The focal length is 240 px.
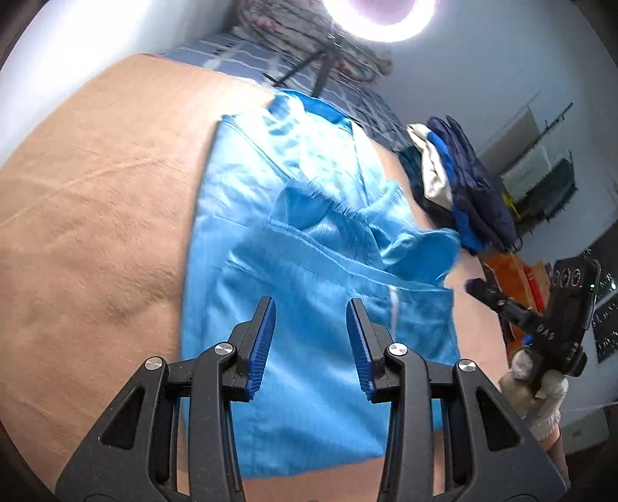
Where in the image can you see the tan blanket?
(96, 231)

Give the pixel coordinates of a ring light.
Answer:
[379,15]

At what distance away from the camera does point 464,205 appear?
0.395 meters

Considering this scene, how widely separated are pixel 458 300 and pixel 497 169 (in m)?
2.452

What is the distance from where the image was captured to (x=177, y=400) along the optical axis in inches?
2.46

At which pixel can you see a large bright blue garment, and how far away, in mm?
(309, 270), 191 mm

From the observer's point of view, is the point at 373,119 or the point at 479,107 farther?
the point at 479,107

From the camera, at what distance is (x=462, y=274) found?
0.437m

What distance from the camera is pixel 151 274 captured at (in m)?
0.149

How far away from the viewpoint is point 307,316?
181 mm

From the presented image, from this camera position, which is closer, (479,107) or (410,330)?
(410,330)

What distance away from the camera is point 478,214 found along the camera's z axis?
40.4cm

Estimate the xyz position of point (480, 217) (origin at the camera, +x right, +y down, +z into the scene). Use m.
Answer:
(0.360, -0.056, 0.406)

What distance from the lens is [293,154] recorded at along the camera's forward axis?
12.50 inches

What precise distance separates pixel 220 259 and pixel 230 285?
23mm

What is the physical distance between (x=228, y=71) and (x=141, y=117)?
33.5 cm

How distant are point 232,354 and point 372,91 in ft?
5.310

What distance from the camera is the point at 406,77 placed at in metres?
1.232

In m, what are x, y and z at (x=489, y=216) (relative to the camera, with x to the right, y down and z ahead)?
(0.378, -0.059, 0.394)

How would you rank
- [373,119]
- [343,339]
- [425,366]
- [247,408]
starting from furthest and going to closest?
[373,119]
[343,339]
[247,408]
[425,366]
